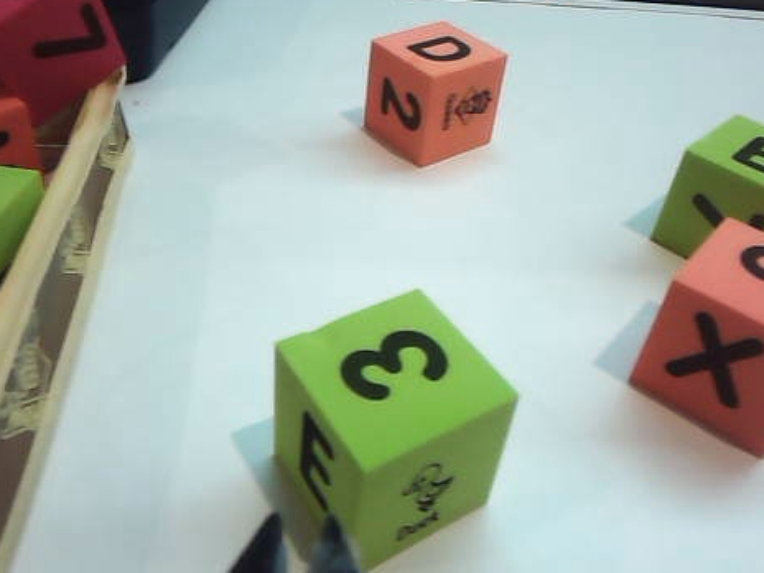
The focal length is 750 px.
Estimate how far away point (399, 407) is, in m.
0.196
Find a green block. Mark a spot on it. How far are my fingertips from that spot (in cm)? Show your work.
Where the fingertips would meet: pixel (301, 545), depth ≈ 9.5 cm
Green block: pixel (395, 412), depth ≈ 19.5 cm
Forward = object depth - fingertip depth = 19.5 - 9.5 = 10.0 cm
Right of the fingertips ≈ 1.5 cm
Down from the fingertips ≈ 0.6 cm
Distance = sqrt(forward^2 + right^2 + down^2) = sqrt(10.0^2 + 1.5^2 + 0.6^2) = 10.1 cm
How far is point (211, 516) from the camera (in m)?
0.223
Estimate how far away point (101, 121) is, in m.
0.309
